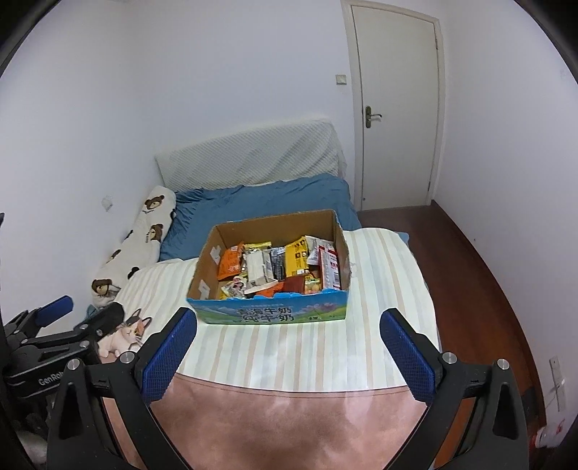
From the camera, how far is pixel 243,82? Reply in plain English. About 4.3 ft from the camera.
Which is the more distant of pixel 447,188 and pixel 416,323? Reply in plain English. Pixel 447,188 is the more distant one.
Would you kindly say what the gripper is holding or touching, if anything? Nothing; it is empty.
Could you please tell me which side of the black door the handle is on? The door is white; its handle is on the left.
Camera-wise, pixel 166,180 or pixel 398,337, which is closer? Reply in plain English. It looks like pixel 398,337 is nearer.
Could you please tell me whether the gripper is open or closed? The gripper is open.
Looking at this photo, what's the depth of the white door @ 397,109? Reply in plain English. Roughly 4.7 ft from the viewpoint.
